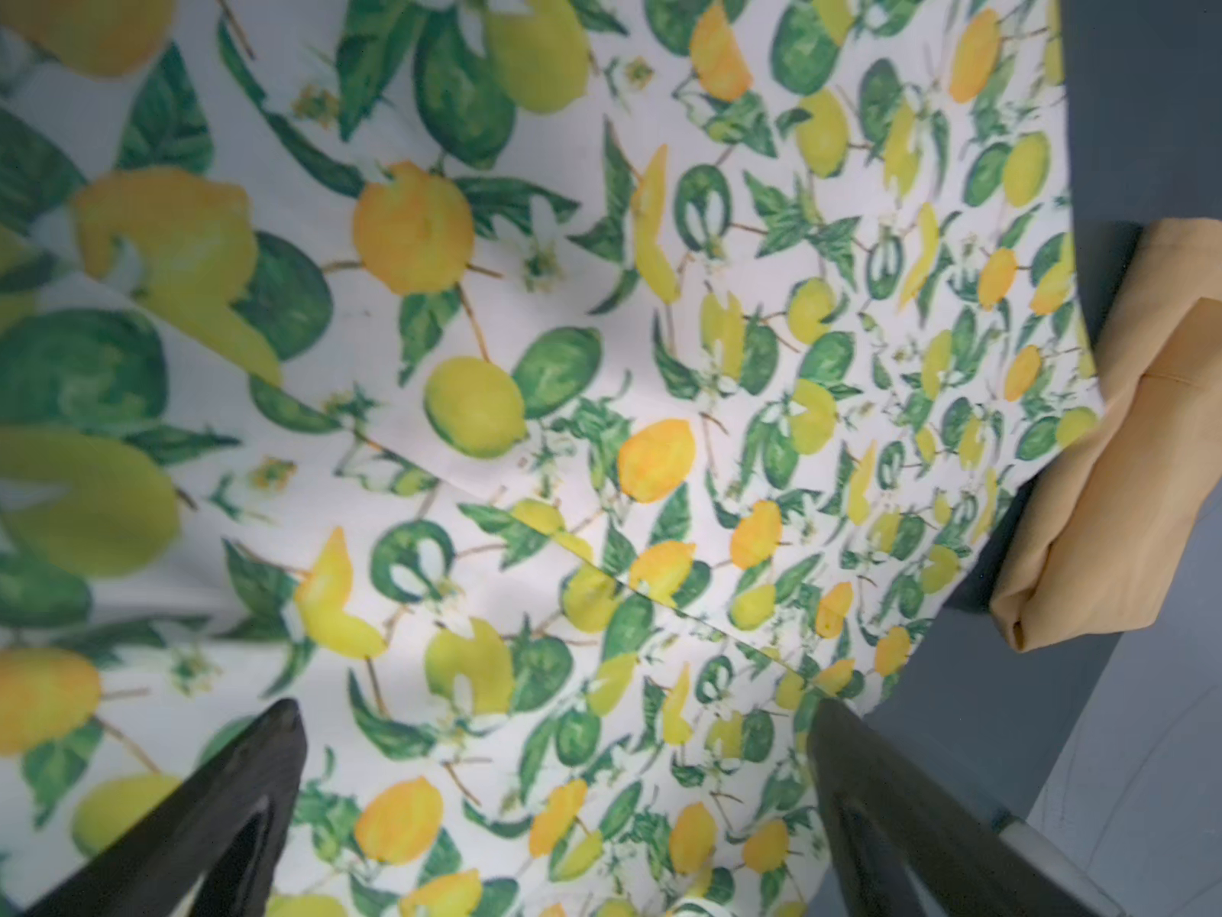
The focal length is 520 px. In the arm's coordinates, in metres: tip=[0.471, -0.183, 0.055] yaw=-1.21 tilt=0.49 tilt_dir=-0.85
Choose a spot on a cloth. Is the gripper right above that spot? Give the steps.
Cloth: pixel (1160, 479)
Where the gripper would land: (471, 609)
Gap right in the image ≈ 0.338 m
Gap up in the image ≈ -0.012 m, after correcting for the viewing angle (in raw pixels, the point is above the landing spot)
Image right, in the arm's axes = (cos(yaw), sin(yaw)) = (cos(-1.21), sin(-1.21)) = (0.353, -0.936)
Image up, in the arm's axes = (-sin(yaw), cos(yaw)) = (0.936, 0.353)
Move = gap right × image right + gap up × image up = 0.338 × (0.353, -0.936) + (-0.012) × (0.936, 0.353) = (0.108, -0.321) m
Goal = tip + move = (0.471, -0.183) + (0.108, -0.321) = (0.579, -0.504) m
Distance to move = √(0.108² + (-0.321)²) = 0.339 m
Lined up (within 0.02 m)? 0.339 ≥ 0.02, so no
